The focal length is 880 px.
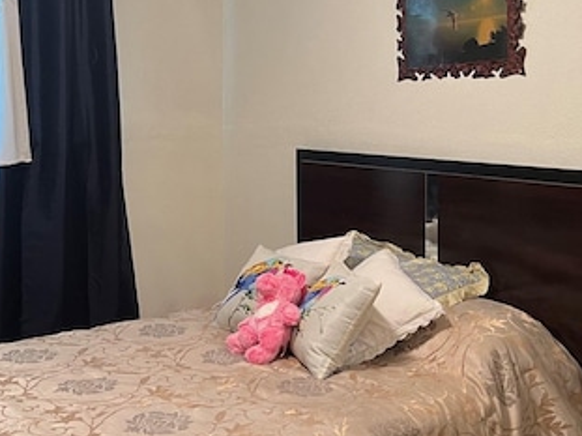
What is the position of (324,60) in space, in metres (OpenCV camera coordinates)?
(0.15, -0.73, 4.04)

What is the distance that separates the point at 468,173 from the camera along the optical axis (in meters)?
3.39

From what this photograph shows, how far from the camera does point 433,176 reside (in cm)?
350

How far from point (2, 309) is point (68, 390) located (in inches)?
55.8

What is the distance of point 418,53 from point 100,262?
175 centimetres

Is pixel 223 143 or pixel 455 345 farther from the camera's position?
pixel 223 143

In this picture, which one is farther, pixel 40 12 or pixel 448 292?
pixel 40 12

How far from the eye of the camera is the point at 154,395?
8.40 ft

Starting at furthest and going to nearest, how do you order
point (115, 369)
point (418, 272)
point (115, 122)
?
point (115, 122) > point (418, 272) > point (115, 369)

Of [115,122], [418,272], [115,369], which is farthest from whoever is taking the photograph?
[115,122]

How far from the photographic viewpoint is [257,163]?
14.7ft

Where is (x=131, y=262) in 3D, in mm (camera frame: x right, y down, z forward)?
(-778, 219, 4253)

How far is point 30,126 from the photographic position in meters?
3.85

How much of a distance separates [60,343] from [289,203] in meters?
1.59

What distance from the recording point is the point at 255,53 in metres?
4.42

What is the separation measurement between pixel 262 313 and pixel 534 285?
3.21ft

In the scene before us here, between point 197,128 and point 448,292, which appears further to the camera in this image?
point 197,128

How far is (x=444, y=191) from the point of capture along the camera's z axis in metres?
3.46

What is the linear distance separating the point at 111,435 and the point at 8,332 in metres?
1.81

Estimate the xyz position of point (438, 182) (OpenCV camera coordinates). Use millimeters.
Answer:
(574, -142, 3481)

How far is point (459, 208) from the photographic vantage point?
342 centimetres

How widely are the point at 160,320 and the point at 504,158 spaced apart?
1.44 m

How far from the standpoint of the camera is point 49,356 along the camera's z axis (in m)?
2.88
